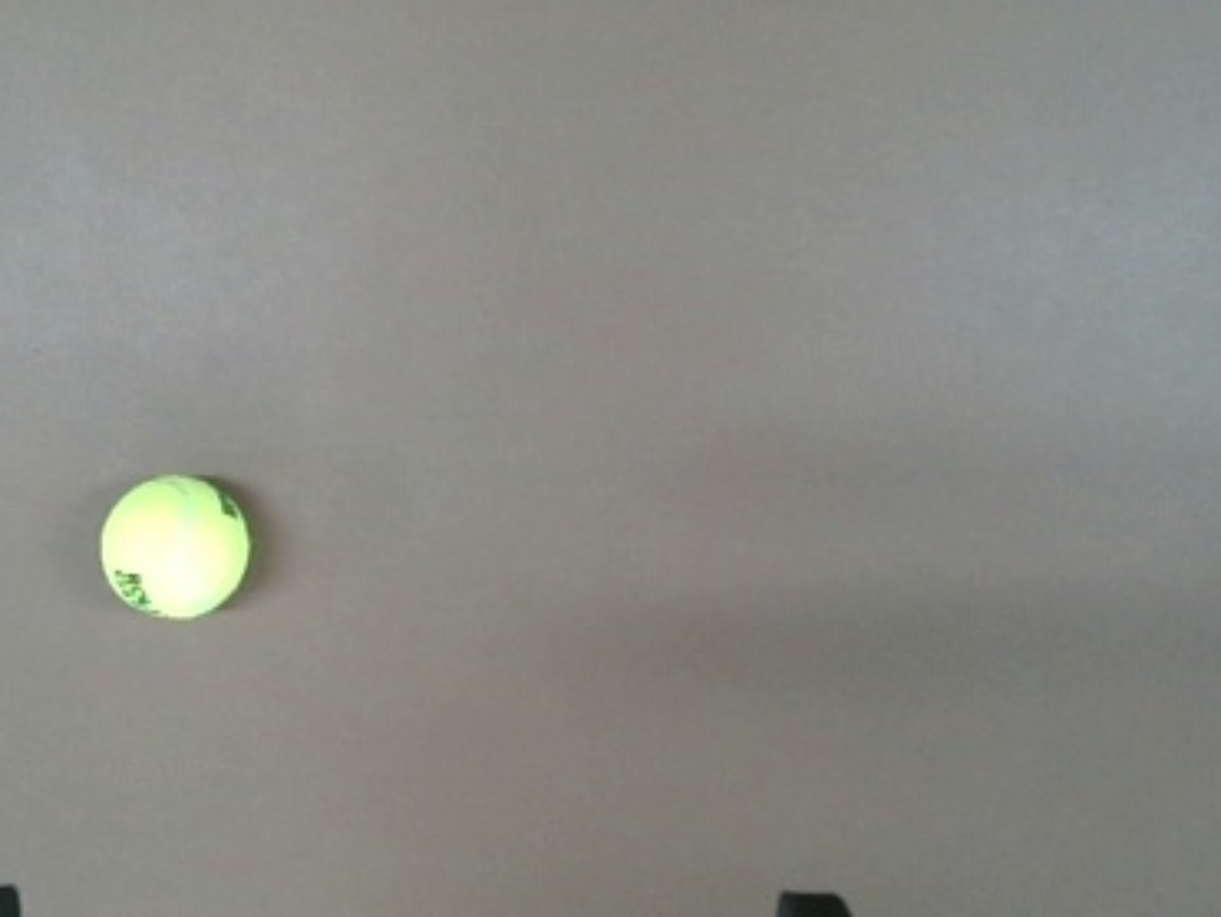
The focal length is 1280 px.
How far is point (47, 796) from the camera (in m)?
0.661
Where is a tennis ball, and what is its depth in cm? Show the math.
Pixel: (179, 532)
Opposite edges: (103, 547), (249, 547)
Size in the image = 249 − 103 = 146 px
Physical size ≈ 6.7 cm
Depth = focal length × physical size ÷ size in the image = 1280 × 6.7 ÷ 146 = 58.7 cm
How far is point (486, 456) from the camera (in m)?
0.643
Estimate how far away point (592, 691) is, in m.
0.657
